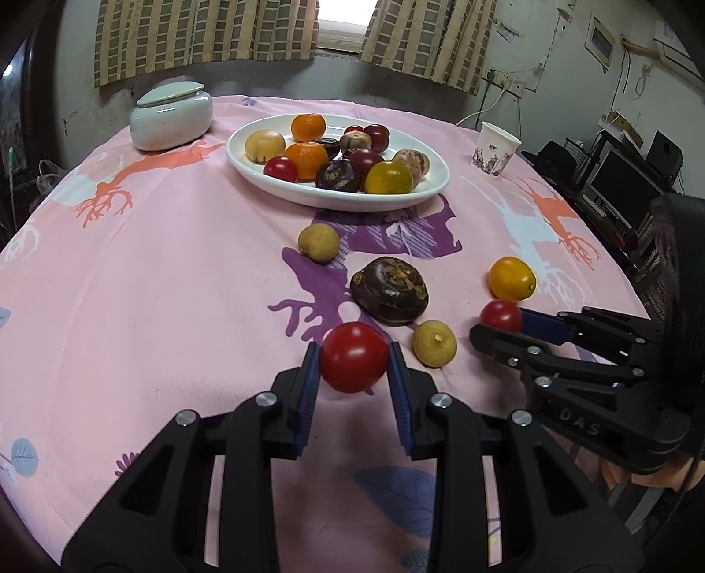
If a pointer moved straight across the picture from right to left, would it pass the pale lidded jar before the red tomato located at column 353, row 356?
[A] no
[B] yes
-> [A] no
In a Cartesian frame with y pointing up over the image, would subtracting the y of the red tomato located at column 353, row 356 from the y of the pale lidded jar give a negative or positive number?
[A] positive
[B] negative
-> [A] positive
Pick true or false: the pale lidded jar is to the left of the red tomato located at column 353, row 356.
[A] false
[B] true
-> [B] true
